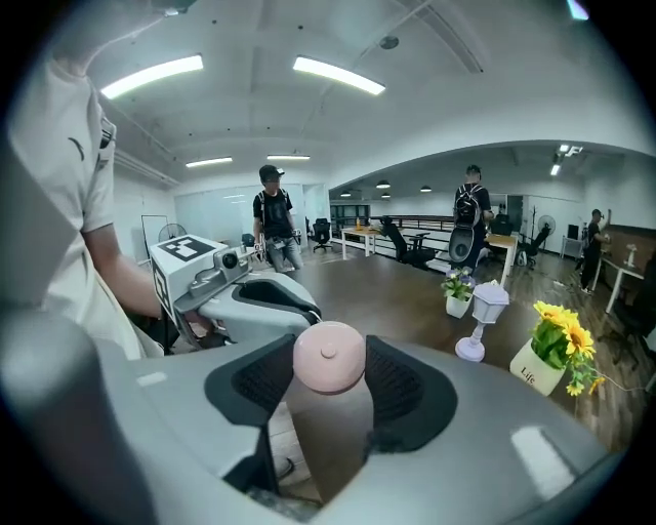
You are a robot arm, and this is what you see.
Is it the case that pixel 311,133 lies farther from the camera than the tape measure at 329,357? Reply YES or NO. YES
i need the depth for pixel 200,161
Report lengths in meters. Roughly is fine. I'd say 2.88 meters.
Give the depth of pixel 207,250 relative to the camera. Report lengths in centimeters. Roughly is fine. Close to 16 centimeters.
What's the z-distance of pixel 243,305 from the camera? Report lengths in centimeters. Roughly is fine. 12 centimeters or so.
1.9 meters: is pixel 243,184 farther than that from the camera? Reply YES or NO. YES
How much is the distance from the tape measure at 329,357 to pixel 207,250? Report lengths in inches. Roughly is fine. Straight line: 7 inches.
